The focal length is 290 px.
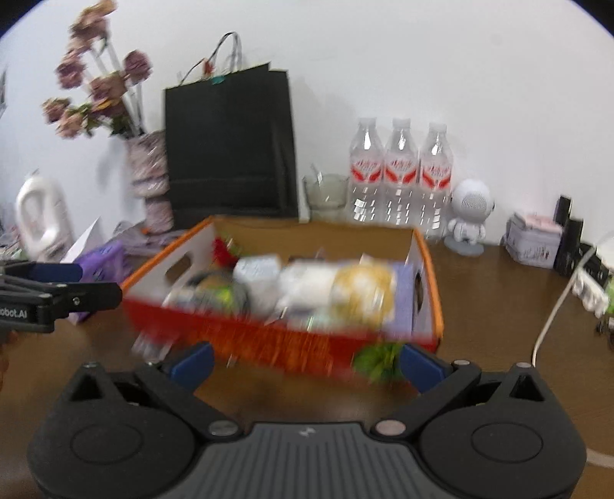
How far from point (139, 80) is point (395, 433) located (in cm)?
63.1

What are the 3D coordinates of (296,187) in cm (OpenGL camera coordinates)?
(-2.4, 17.5, -54.4)

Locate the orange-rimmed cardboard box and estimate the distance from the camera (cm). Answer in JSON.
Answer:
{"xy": [428, 268], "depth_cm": 28.2}

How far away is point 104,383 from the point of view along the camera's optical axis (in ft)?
0.208

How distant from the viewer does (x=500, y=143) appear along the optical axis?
405 millimetres

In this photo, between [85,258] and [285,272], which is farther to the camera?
[85,258]

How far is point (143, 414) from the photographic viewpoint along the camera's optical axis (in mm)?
54

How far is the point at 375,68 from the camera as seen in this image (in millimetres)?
410

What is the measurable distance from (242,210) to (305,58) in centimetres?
32.8

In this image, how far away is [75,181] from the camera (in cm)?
77.5

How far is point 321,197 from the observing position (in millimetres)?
540

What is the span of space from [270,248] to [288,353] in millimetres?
241

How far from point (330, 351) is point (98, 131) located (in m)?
0.971

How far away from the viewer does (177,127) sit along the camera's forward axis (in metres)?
0.461

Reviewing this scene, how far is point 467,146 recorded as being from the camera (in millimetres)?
435

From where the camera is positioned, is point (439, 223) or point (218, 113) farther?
point (439, 223)

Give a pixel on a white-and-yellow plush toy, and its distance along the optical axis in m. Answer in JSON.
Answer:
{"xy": [341, 288], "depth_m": 0.222}

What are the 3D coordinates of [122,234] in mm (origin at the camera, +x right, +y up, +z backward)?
(-428, 96, -553)

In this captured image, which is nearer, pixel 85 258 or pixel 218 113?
pixel 85 258
